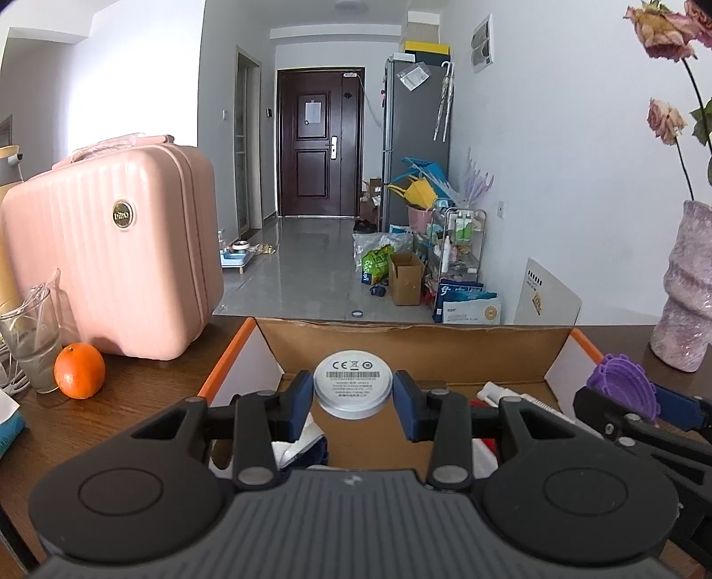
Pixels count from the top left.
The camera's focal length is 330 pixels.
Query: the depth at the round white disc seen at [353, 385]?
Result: roughly 0.141 m
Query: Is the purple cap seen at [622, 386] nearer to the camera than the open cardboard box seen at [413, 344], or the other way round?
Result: the purple cap
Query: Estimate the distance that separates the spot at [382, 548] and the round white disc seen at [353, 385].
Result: roughly 0.101 m
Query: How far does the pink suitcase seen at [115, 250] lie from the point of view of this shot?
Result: roughly 0.261 m
